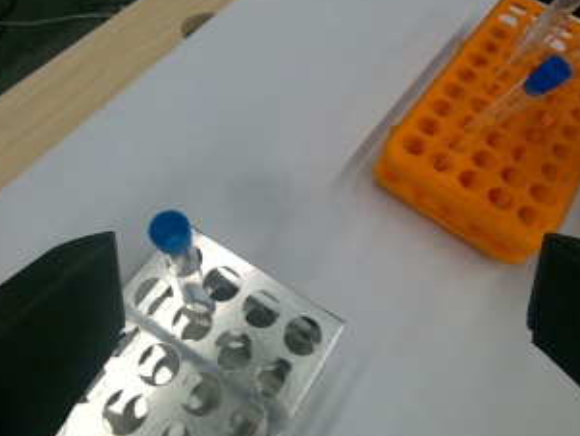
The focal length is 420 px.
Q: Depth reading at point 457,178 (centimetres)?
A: The image puts point 457,178 at a depth of 28 cm.
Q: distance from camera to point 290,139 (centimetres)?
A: The range from the camera to point 290,139 is 35 cm.
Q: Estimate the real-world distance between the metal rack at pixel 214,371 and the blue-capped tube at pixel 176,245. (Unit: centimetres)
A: In the real scene, the metal rack at pixel 214,371 and the blue-capped tube at pixel 176,245 are separated by 6 cm, point to point.
